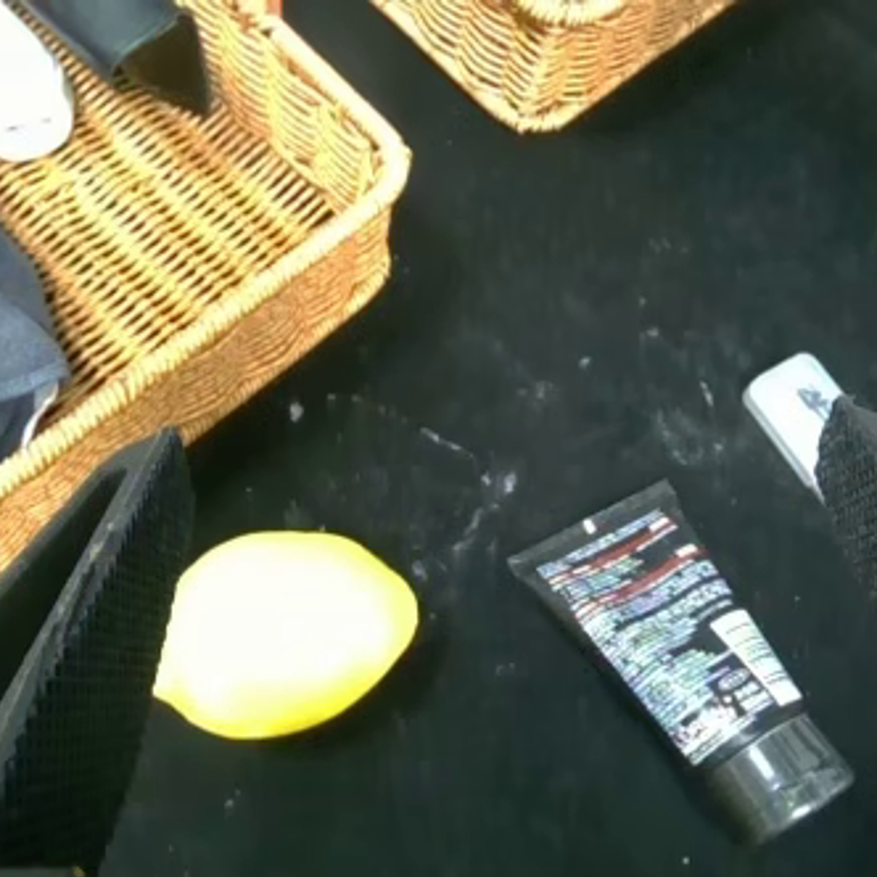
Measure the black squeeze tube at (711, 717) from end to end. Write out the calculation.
Real size ≈ 12.8 cm
Opposite edges: (587, 522), (783, 830)
Apparent size = √((783 − 587)² + (830 − 522)²) = 365 px
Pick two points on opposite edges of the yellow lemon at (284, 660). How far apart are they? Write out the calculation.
Real size ≈ 6.4 cm
Opposite edges: (267, 735), (313, 535)
Apparent size = √((313 − 267)² + (735 − 535)²) = 205 px
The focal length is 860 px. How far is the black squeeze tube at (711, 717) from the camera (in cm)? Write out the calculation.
Distance = focal length × real size / apparent size = 860 × 12.8 / 365 = 30.2 cm
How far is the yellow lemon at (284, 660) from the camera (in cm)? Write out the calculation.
Distance = focal length × real size / apparent size = 860 × 6.4 / 205 = 26.8 cm
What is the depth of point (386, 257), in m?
0.36
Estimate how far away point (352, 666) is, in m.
0.27
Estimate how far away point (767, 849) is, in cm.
30.9
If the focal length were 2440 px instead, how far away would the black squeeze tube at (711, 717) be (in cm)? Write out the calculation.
Distance = focal length × real size / apparent size = 2440 × 12.8 / 365 = 85.6 cm
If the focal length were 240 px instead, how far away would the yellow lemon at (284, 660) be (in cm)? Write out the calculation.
Distance = focal length × real size / apparent size = 240 × 6.4 / 205 = 7.5 cm
